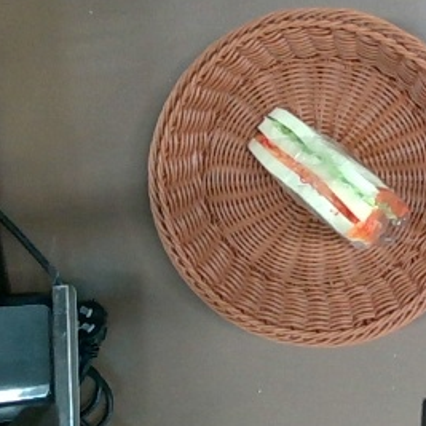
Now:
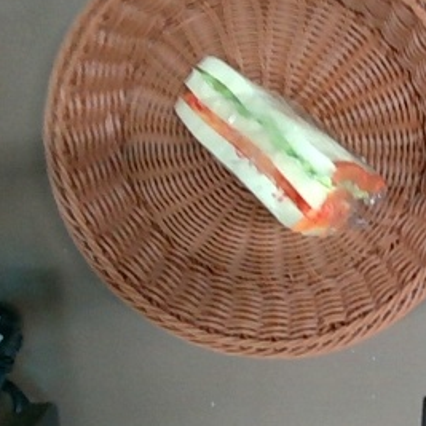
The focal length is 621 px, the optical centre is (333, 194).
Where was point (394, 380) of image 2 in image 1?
[411, 374]
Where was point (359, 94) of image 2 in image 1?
[391, 140]
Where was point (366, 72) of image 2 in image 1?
[396, 123]
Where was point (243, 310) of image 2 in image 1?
[292, 308]
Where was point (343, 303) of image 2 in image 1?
[373, 305]
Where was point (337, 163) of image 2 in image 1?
[378, 188]
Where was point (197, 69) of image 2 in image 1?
[267, 117]
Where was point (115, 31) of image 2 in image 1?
[207, 86]
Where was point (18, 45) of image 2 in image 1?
[125, 94]
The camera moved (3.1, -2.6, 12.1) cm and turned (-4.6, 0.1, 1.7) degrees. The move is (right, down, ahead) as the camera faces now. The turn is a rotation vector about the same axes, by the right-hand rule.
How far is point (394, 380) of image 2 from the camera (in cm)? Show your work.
In image 1: (411, 374)
Lens distortion: small
With the camera's turn undone = (411, 374) rotated by (4.6, -0.1, -1.7) degrees = (413, 319)
Shift in y = 319 - 380 = -61 px
Pixels from centre = 319 - 194 = 125 px
Depth = (focal length * move down - pixels from centre * move ahead) / shift = (621 * (-2.6) - 125 * 12.1) / (-61) = (-1614.6 - 1512.5) / (-61) = -3127.1 / (-61) = 51.3 cm
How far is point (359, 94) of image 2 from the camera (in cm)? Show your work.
In image 1: (391, 140)
Lens distortion: small
With the camera's turn undone = (391, 140) rotated by (4.6, -0.1, -1.7) degrees = (388, 88)
Shift in x = 388 - 359 = 29 px
Pixels from centre = 388 - 333 = 55 px
Depth = (focal length * move right - pixels from centre * move ahead) / shift = (621 * 3.1 - 55 * 12.1) / 29 = (1925.1 - 665.5) / 29 = 1259.6 / 29 = 43.4 cm
